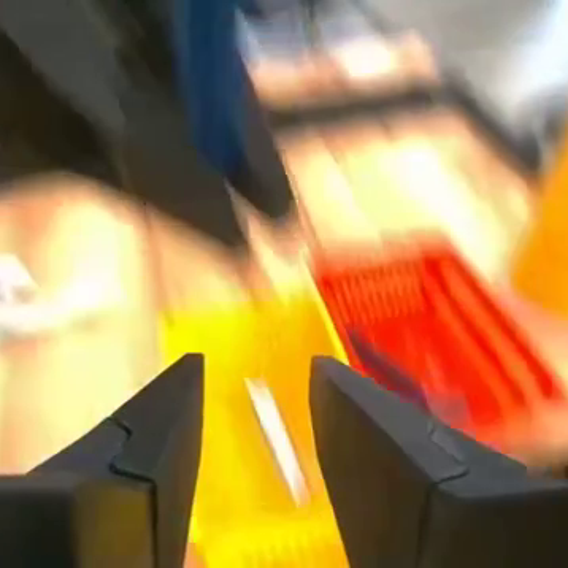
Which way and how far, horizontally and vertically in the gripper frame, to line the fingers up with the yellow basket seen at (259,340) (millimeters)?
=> Move the gripper 19 millimeters right and 117 millimeters down.
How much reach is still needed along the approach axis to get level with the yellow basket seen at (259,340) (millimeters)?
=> 249 millimeters more.
